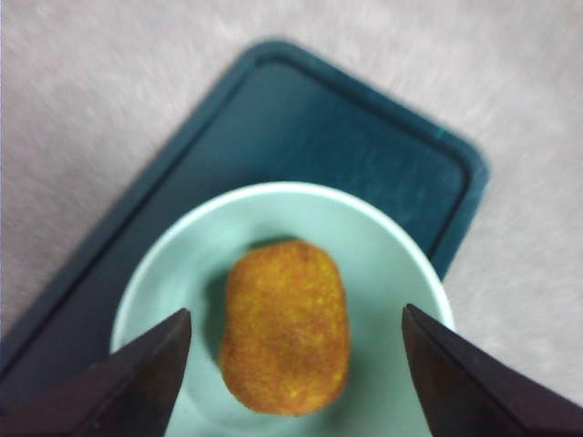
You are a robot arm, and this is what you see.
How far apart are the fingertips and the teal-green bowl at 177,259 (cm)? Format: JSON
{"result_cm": 7.0}

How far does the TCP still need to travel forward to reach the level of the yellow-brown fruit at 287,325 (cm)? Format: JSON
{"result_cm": 3.2}

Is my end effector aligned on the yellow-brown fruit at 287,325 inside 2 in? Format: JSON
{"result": true}

